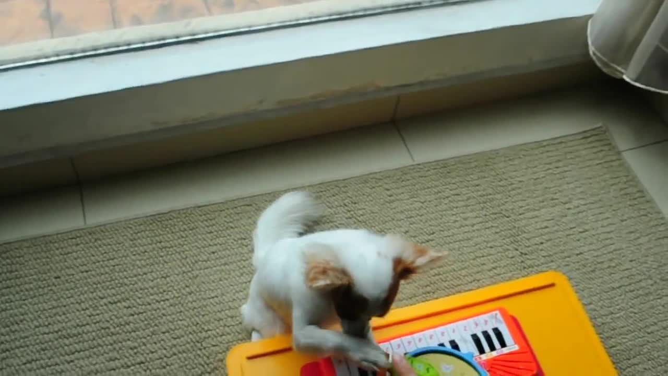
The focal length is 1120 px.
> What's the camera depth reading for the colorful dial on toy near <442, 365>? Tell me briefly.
It's roughly 1.56 metres from the lens.
